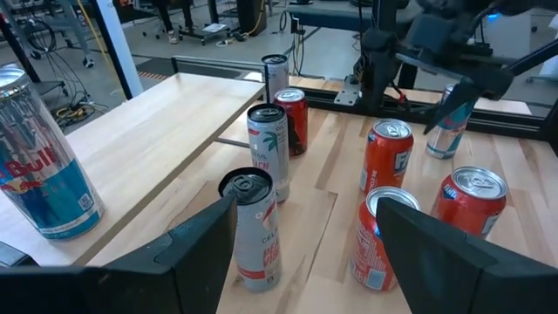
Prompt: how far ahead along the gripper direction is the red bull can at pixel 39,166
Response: 9.3 cm

